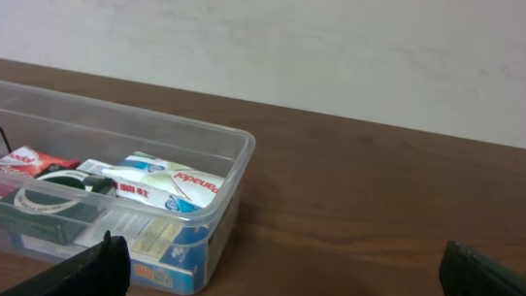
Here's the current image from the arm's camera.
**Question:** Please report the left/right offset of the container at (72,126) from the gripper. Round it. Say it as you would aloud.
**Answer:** twenty-four centimetres to the left

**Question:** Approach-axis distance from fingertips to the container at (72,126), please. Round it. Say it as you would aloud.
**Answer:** twenty-five centimetres

